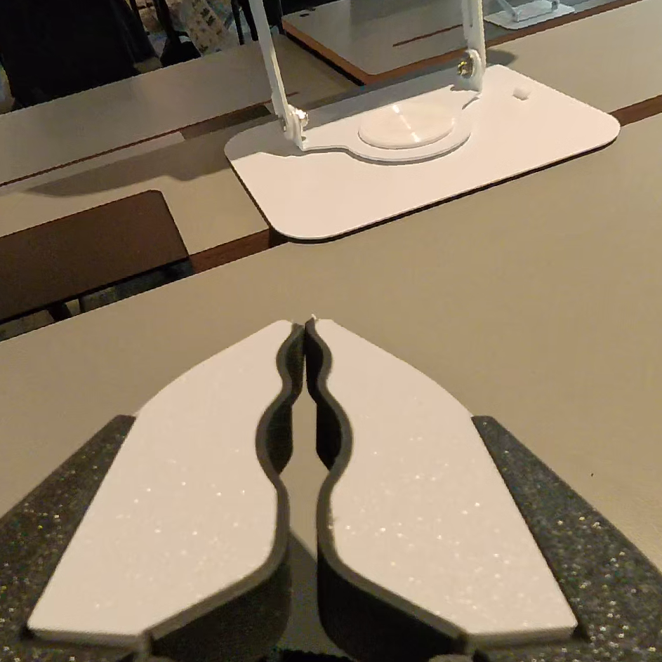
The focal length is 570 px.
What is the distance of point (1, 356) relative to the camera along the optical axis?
0.278 metres

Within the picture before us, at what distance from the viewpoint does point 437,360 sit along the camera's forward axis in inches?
9.52

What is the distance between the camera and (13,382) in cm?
26.2

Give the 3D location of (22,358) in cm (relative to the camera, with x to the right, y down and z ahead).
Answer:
(-15.4, 1.6, 27.4)

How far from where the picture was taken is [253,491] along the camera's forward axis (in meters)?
0.080

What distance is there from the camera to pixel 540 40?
50.2 centimetres

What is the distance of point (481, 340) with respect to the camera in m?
0.247

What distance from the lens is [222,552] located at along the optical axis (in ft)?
0.231

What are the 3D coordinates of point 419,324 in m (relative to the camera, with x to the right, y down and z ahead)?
(0.039, -0.001, 0.260)

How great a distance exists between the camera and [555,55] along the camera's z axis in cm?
47.4

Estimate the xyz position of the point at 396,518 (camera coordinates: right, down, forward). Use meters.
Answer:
(0.009, 0.027, 0.077)

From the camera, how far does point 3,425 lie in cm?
24.2
